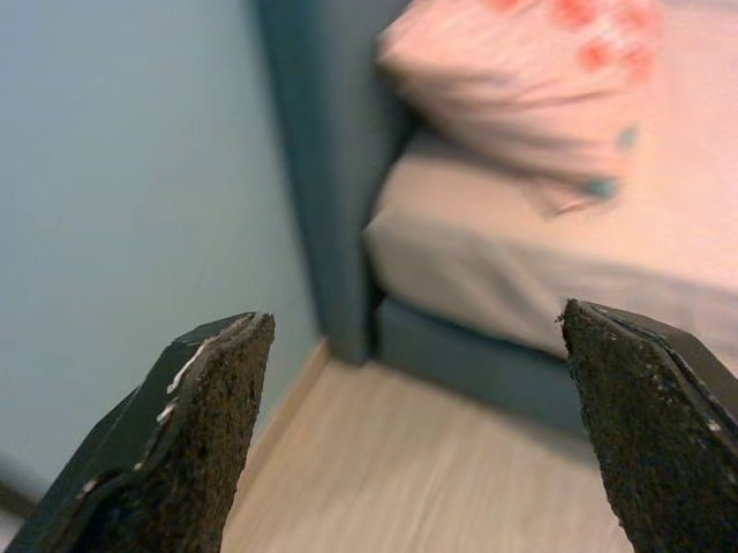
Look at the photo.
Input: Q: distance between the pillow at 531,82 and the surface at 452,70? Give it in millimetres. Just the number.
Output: 100
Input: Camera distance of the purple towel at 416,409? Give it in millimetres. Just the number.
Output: purple towel not visible
